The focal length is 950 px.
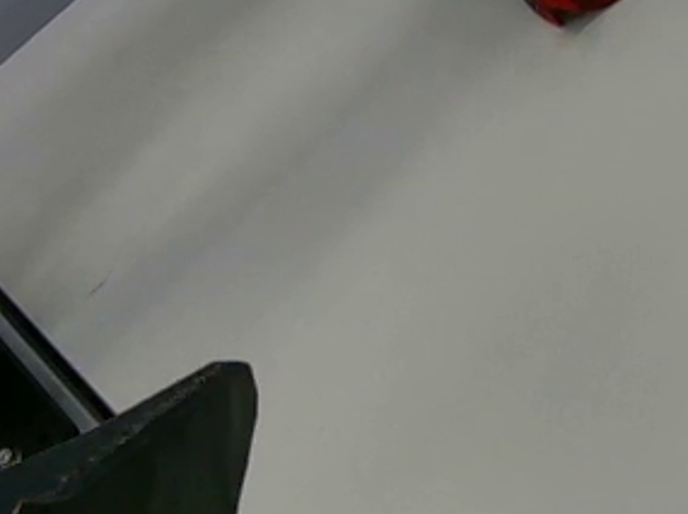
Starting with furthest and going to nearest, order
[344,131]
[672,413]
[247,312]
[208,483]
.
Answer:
1. [344,131]
2. [247,312]
3. [672,413]
4. [208,483]

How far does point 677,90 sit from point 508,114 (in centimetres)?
10.4

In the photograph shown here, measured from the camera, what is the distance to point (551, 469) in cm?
44.2

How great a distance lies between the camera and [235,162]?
25.77 inches

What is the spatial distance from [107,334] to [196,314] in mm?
62

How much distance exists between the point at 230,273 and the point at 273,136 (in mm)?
107

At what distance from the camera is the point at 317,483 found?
0.495 meters

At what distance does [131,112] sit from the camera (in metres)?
0.732

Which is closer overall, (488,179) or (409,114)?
(488,179)

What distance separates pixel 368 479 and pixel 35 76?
19.22 inches

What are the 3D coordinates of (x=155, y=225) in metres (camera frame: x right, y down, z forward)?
(-0.120, -0.021, 0.653)

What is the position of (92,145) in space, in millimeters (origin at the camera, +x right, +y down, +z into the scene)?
(-178, -81, 729)

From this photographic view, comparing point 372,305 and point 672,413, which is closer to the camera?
point 672,413

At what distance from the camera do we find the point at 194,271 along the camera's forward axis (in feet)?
2.015

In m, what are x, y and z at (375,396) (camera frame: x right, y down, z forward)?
(0.018, 0.074, 0.508)

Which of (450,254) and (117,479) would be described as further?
(450,254)

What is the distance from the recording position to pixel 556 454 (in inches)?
17.51

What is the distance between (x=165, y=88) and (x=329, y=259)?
235 millimetres

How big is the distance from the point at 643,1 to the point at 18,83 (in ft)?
1.653

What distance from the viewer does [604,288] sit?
1.578 ft

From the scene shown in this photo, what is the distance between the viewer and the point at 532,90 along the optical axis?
57.7 centimetres

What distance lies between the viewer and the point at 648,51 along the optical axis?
0.555 m

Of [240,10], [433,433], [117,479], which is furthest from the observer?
[240,10]
